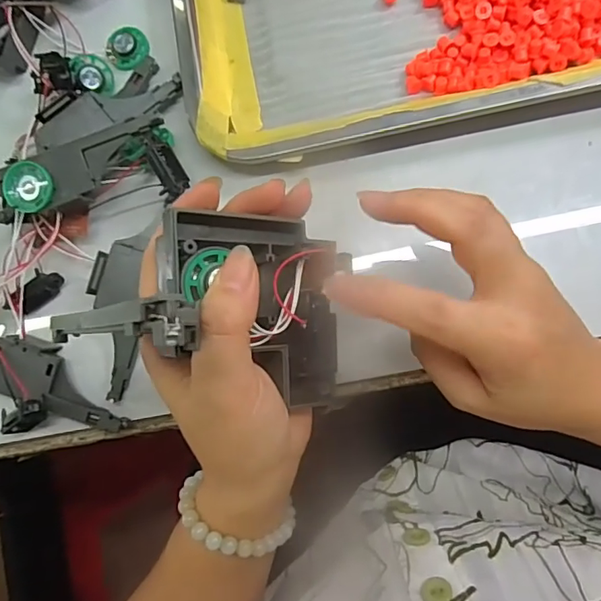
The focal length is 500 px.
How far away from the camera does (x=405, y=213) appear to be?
193mm

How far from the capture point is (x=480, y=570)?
0.689 feet

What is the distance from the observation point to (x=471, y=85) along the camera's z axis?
285 mm

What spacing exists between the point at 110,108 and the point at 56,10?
0.092 m

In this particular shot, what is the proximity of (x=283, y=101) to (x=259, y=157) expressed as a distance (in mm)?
46

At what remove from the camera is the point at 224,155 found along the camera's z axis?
29.9 centimetres

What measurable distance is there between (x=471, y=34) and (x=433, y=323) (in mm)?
204

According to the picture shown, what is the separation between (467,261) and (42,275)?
0.836 ft

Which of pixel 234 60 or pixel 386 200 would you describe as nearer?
pixel 386 200

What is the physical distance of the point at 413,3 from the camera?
30.7 centimetres

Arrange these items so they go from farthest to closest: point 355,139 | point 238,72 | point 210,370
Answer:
point 238,72, point 355,139, point 210,370

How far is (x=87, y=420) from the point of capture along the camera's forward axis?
0.301 meters

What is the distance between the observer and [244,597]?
25.0 centimetres

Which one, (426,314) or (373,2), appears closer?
(426,314)

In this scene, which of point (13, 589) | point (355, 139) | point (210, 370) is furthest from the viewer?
point (13, 589)

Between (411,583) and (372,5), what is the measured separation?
0.324 m

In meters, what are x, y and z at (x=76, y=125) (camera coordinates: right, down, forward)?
(-0.136, -0.107, 0.311)

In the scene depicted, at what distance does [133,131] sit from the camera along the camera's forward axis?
29.7cm

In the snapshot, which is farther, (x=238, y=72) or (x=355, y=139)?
(x=238, y=72)

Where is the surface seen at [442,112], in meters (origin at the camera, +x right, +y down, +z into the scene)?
(0.081, -0.107, 0.281)

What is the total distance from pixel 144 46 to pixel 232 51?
0.062 m

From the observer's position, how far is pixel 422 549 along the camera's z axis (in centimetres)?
22.7

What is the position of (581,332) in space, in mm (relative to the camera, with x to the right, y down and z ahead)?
(131, 15, 227)
